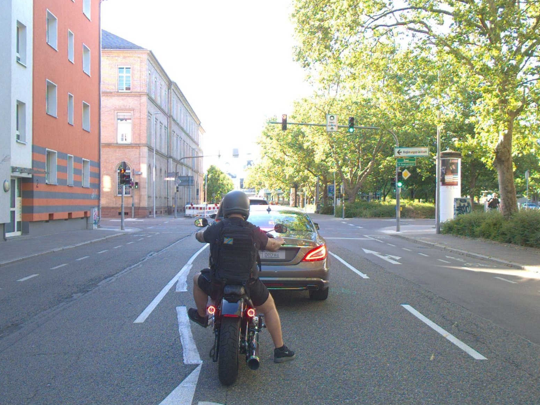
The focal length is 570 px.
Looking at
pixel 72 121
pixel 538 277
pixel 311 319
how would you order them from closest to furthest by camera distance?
pixel 311 319 → pixel 538 277 → pixel 72 121

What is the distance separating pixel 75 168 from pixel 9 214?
7.64 m

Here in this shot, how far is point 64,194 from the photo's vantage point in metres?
25.2

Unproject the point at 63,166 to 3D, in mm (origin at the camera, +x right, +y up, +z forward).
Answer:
(-9217, 1525, 25129)

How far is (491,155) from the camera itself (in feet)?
78.5

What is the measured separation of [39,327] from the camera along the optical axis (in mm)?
7047

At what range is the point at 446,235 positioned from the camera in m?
25.0

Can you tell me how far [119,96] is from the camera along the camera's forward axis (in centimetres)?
4787

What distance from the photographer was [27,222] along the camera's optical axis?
857 inches

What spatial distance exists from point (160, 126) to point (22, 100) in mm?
34327

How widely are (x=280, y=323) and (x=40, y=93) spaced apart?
19.9 m

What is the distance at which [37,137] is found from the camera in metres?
22.0

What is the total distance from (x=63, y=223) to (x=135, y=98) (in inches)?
953

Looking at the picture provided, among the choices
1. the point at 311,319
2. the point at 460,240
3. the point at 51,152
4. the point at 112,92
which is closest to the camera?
the point at 311,319

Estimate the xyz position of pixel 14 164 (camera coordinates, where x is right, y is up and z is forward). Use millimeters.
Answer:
(-9103, 1287, 19998)

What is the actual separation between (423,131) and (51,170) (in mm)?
35844

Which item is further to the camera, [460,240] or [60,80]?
[60,80]

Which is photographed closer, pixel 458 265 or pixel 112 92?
pixel 458 265

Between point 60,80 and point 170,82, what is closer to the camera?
point 60,80

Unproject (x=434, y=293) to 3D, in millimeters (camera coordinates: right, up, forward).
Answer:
(2802, -1483, 9694)

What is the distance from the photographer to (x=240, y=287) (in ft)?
15.8

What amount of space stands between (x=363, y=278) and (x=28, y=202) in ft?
50.1

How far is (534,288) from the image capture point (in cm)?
1060
